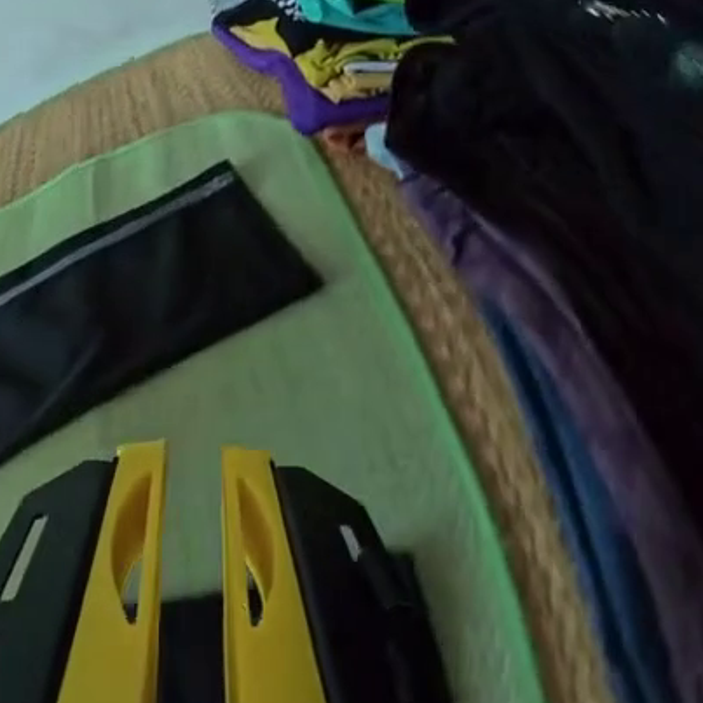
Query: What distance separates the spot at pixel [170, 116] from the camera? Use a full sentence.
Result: Seen from the camera, the spot at pixel [170, 116] lies at a depth of 55 cm.
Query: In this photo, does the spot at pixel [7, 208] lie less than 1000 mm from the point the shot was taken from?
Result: yes
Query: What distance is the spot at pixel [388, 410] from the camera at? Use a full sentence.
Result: From the viewpoint of this photo, the spot at pixel [388, 410] is 30 cm away.
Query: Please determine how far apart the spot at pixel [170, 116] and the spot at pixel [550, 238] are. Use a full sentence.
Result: The distance from the spot at pixel [170, 116] to the spot at pixel [550, 238] is 49 cm.
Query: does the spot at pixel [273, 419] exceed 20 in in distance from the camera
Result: no
